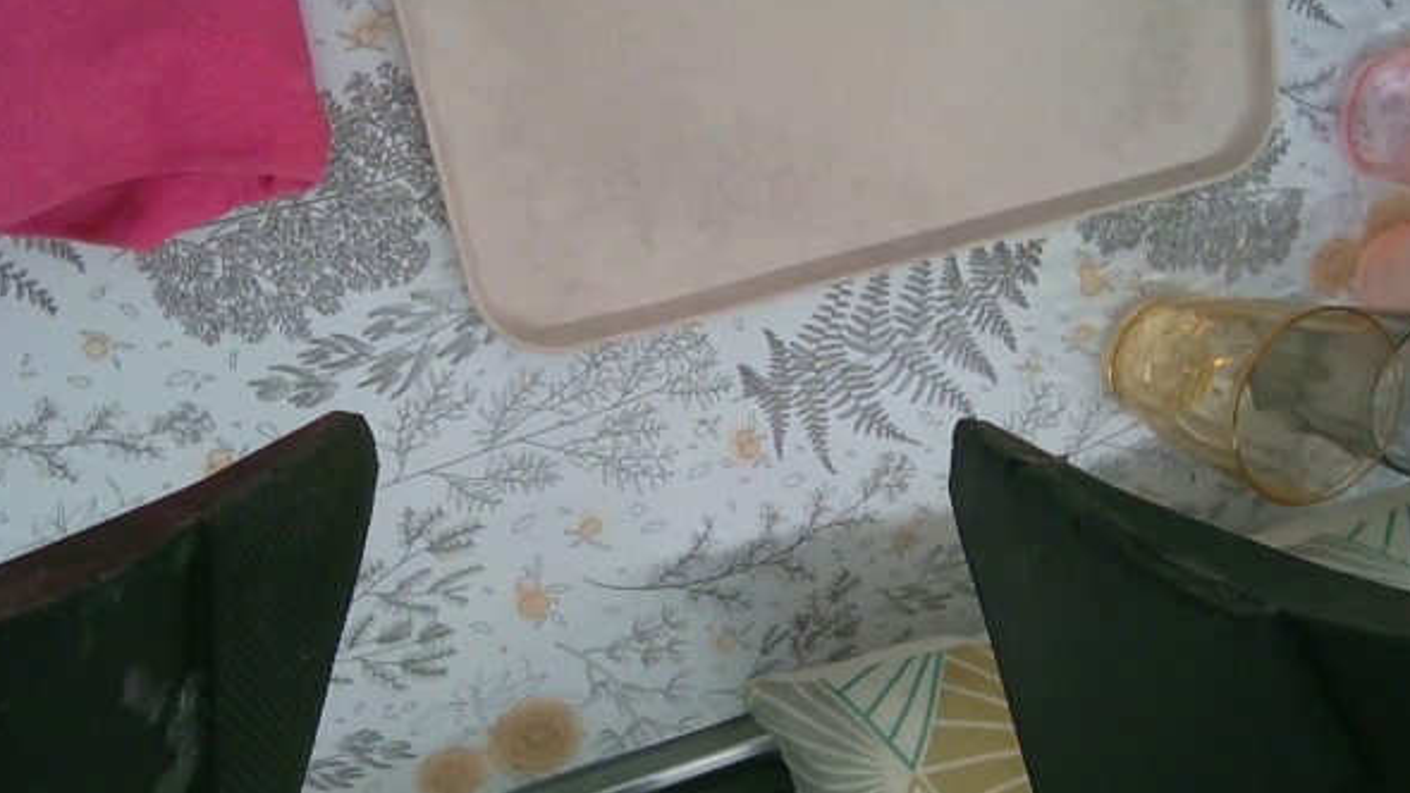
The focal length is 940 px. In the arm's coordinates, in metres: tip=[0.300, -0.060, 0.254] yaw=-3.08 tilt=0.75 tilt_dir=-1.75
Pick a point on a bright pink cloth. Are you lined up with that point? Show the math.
Bright pink cloth: pixel (103, 77)
Where the gripper would land if lowered vertically: (539, 279)
Gap right in the picture ≈ -0.143 m
Gap up in the picture ≈ 0.074 m
Picture right, in the arm's axes = (cos(yaw), sin(yaw)) = (cos(-3.08), sin(-3.08)) = (-0.998, -0.062)
Picture up, in the arm's axes = (-sin(yaw), cos(yaw)) = (0.062, -0.998)
Move = gap right * picture right + gap up * picture up = -0.143 * (-0.998, -0.062) + 0.074 * (0.062, -0.998) = (0.147, -0.065) m
Target = tip + move = (0.300, -0.060) + (0.147, -0.065) = (0.447, -0.125) m
Distance to move = sqrt(0.147^2 + (-0.065)^2) = 0.161 m
Lined up (within 0.02 m)? 0.161 >= 0.02, so no
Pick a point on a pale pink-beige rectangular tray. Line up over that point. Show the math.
Pale pink-beige rectangular tray: pixel (768, 17)
Where the gripper would land if lowered vertically: (539, 279)
Gap right in the picture ≈ 0.096 m
Gap up in the picture ≈ 0.106 m
Picture right, in the arm's axes = (cos(yaw), sin(yaw)) = (cos(-3.08), sin(-3.08)) = (-0.998, -0.062)
Picture up, in the arm's axes = (-sin(yaw), cos(yaw)) = (0.062, -0.998)
Move = gap right * picture right + gap up * picture up = 0.096 * (-0.998, -0.062) + 0.106 * (0.062, -0.998) = (-0.089, -0.112) m
Target = tip + move = (0.300, -0.060) + (-0.089, -0.112) = (0.211, -0.172) m
Distance to move = sqrt((-0.089)^2 + (-0.112)^2) = 0.143 m
Lined up already (within 0.02 m)? 0.143 >= 0.02, so no
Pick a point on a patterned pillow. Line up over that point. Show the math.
Patterned pillow: pixel (894, 739)
Where the gripper would land if lowered vertically: (539, 279)
Gap right in the picture ≈ 0.126 m
Gap up in the picture ≈ -0.172 m
Picture right, in the arm's axes = (cos(yaw), sin(yaw)) = (cos(-3.08), sin(-3.08)) = (-0.998, -0.062)
Picture up, in the arm's axes = (-sin(yaw), cos(yaw)) = (0.062, -0.998)
Move = gap right * picture right + gap up * picture up = 0.126 * (-0.998, -0.062) + (-0.172) * (0.062, -0.998) = (-0.136, 0.164) m
Target = tip + move = (0.300, -0.060) + (-0.136, 0.164) = (0.164, 0.104) m
Distance to move = sqrt((-0.136)^2 + 0.164^2) = 0.213 m
Lined up already (within 0.02 m)? 0.213 >= 0.02, so no
